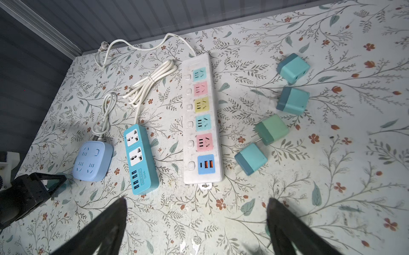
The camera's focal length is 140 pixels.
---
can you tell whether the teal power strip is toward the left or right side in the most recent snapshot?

left

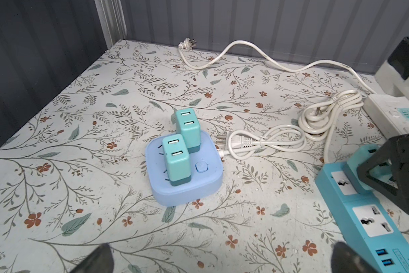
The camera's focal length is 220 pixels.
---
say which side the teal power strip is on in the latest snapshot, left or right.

right

